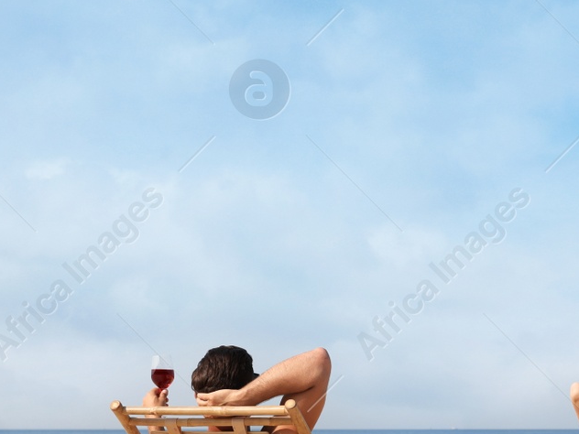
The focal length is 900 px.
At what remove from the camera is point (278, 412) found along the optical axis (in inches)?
149

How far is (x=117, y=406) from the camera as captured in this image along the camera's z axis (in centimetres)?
409

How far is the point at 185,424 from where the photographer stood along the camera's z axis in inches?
159

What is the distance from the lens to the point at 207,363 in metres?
4.25

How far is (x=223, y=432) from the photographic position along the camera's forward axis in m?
4.01

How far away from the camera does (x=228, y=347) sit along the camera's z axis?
4282mm

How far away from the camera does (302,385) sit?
3948 millimetres
